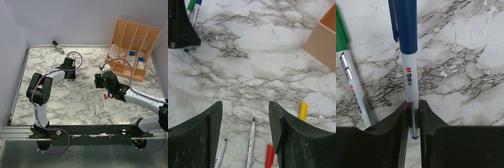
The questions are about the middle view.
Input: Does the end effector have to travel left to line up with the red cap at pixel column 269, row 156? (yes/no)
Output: no
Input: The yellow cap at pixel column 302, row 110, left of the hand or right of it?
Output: right
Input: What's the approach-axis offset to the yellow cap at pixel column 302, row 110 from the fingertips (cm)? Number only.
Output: 5.3
